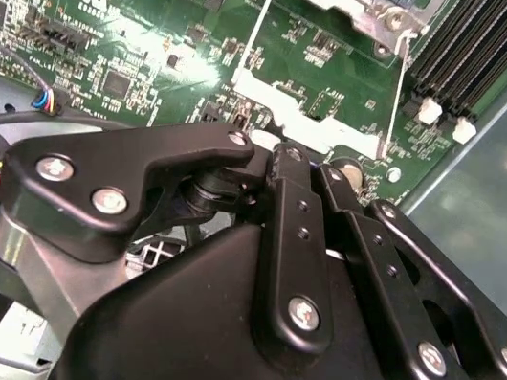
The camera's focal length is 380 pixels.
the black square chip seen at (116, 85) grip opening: 11 mm
